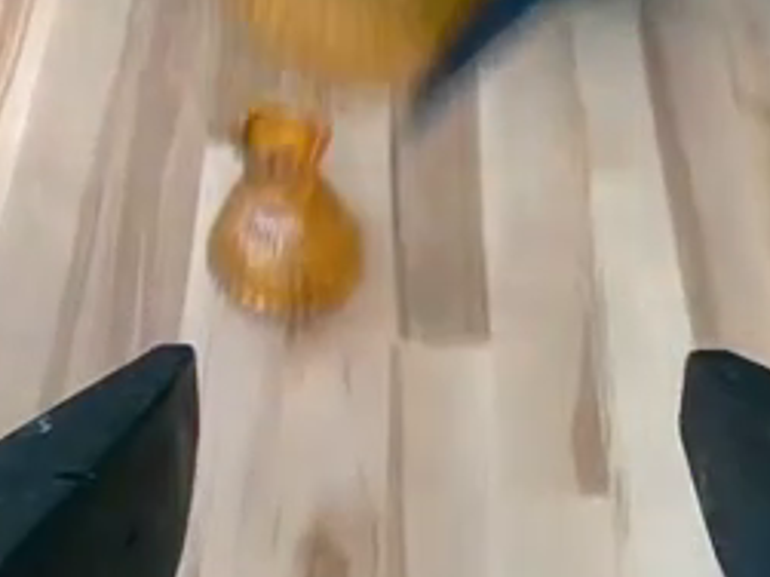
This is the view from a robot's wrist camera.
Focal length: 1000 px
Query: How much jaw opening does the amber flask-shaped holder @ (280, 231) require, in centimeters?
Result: 5.8 cm.
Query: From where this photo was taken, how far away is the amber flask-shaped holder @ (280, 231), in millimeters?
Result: 415 mm.
